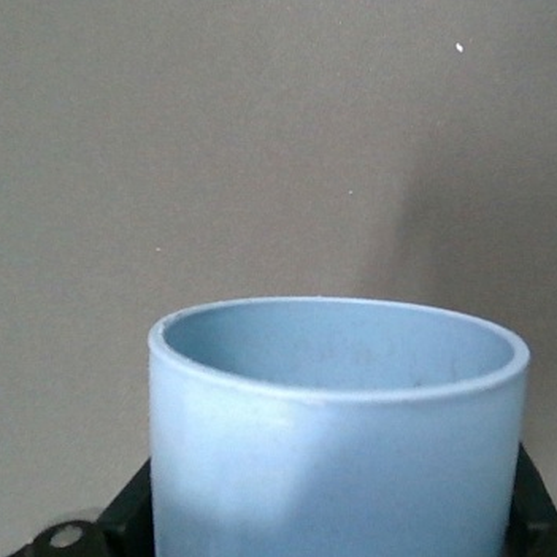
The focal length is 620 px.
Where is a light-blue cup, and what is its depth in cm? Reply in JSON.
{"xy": [335, 435], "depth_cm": 9.3}
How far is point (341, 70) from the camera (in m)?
0.245
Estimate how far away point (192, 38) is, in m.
0.248
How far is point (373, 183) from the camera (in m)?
0.245
